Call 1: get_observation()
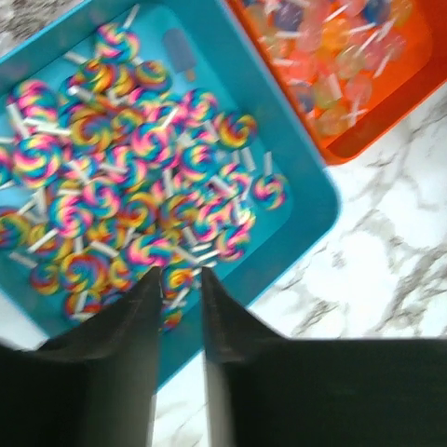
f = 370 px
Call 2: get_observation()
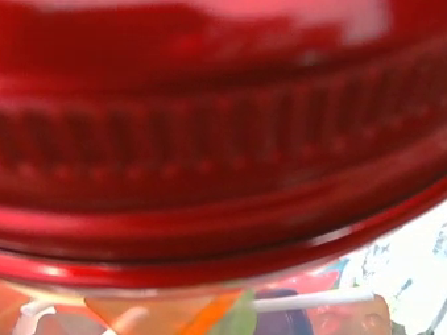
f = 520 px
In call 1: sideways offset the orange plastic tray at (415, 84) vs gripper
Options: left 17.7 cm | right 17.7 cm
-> right 17.7 cm
